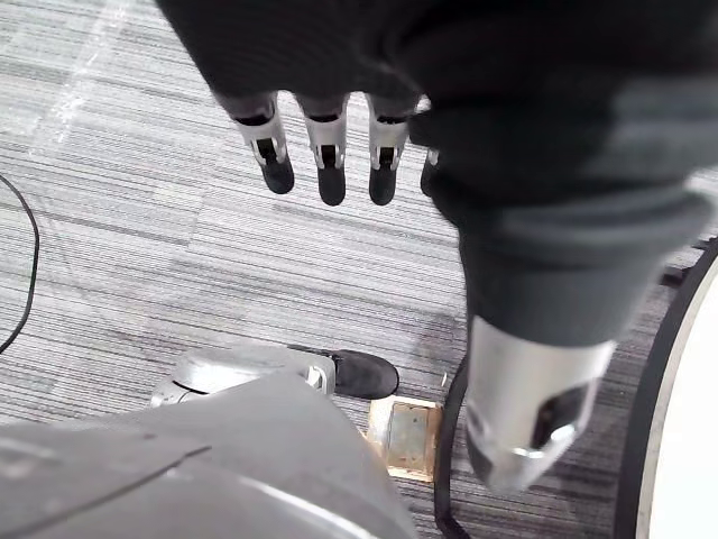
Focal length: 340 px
To fit around the small wooden block, the fingers should spread 10.1 cm.
From where the picture was taken, the small wooden block is about 50.2 cm away.
